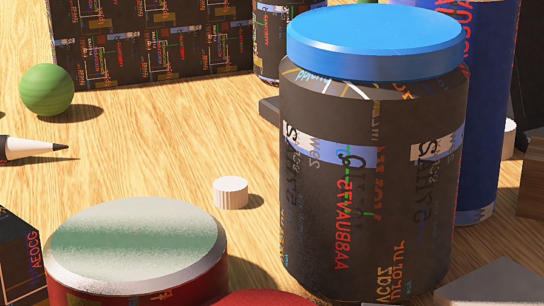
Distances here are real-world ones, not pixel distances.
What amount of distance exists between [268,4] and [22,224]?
15.29 inches

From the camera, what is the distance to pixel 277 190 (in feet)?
1.589

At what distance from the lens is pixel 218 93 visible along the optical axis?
0.640 meters

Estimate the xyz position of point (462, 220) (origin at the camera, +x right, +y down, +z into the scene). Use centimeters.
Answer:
(10.5, 3.7, 43.4)

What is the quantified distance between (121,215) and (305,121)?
0.348ft

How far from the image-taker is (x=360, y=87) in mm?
329

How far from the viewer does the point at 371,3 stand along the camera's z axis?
15.37 inches

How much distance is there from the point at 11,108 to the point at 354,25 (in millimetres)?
351

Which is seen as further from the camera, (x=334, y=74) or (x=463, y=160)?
(x=463, y=160)

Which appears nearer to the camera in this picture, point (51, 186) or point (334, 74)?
point (334, 74)

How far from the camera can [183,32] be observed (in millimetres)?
657

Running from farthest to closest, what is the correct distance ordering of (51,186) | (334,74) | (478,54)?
(51,186), (478,54), (334,74)

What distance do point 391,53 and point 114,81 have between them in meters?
0.376

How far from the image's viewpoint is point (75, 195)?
0.480 m

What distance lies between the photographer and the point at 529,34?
53.5 centimetres

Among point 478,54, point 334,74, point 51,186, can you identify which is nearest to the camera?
point 334,74

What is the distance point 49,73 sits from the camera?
1.890 feet

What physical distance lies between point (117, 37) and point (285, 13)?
0.451 ft

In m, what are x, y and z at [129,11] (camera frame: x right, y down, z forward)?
(-0.114, -0.113, 0.634)

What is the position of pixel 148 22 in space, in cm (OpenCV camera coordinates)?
(-10.1, -10.6, 64.3)

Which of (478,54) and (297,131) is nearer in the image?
(297,131)

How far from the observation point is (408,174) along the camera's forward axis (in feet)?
1.123

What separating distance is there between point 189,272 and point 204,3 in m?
0.357
